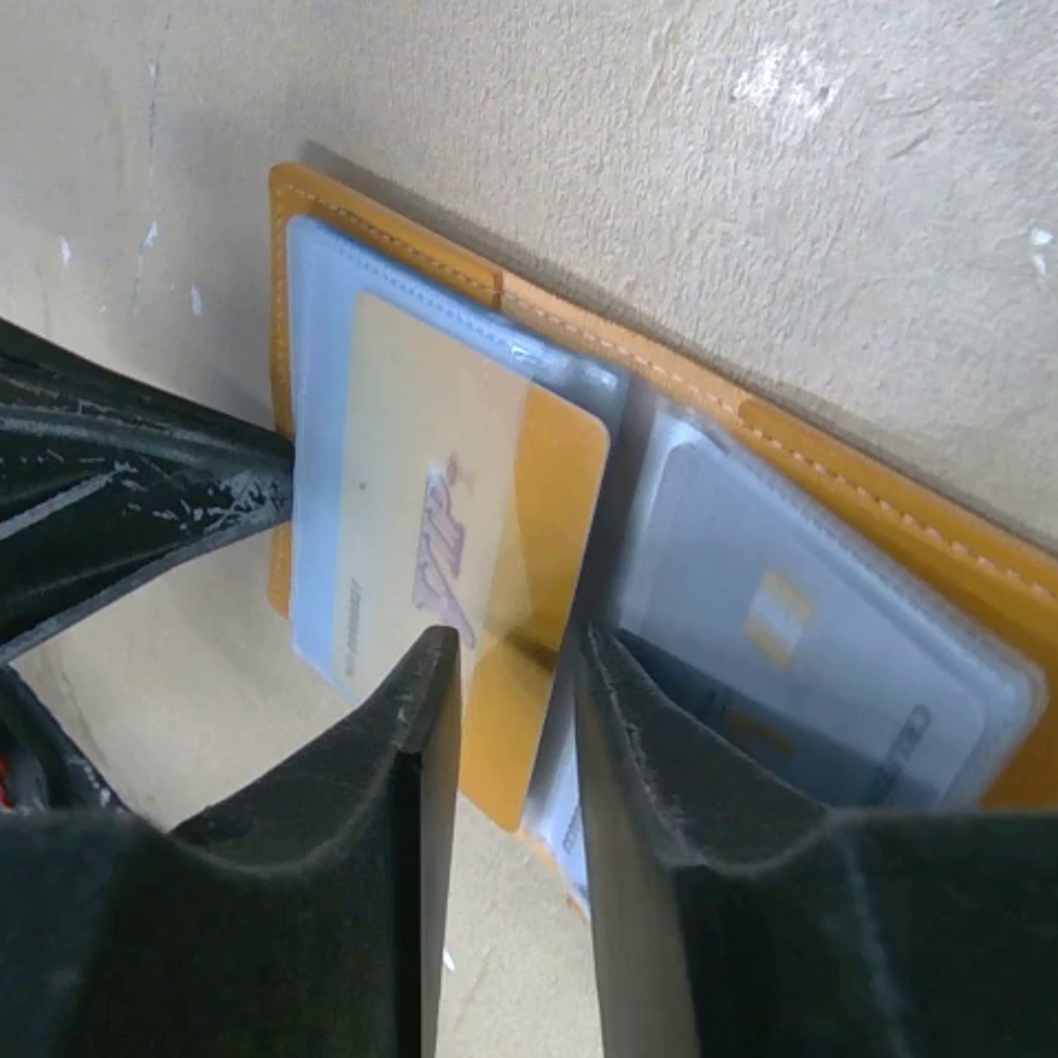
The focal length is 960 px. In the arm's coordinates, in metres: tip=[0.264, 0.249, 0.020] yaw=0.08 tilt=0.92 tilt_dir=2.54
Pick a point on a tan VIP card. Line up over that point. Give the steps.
Tan VIP card: at (472, 463)
Spot straight below the gripper: (528, 637)
Offset right in the image: about -0.011 m
Offset up in the image: about 0.026 m
Image right, in the arm's axes = (cos(yaw), sin(yaw)) = (cos(0.08), sin(0.08)) = (0.997, 0.080)
Image up, in the arm's axes = (-sin(yaw), cos(yaw)) = (-0.080, 0.997)
Move = offset right * image right + offset up * image up = -0.011 * (0.997, 0.080) + 0.026 * (-0.080, 0.997) = (-0.013, 0.025) m
Target = tip + move = (0.264, 0.249) + (-0.013, 0.025) = (0.251, 0.274) m
Distance to move = sqrt((-0.013)^2 + 0.025^2) = 0.028 m
Lined up before moving (within 0.02 m)? 0.028 >= 0.02, so no
